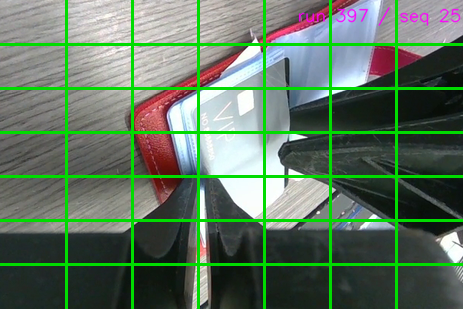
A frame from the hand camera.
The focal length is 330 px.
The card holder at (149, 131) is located 4 cm from the end effector's fingertips.
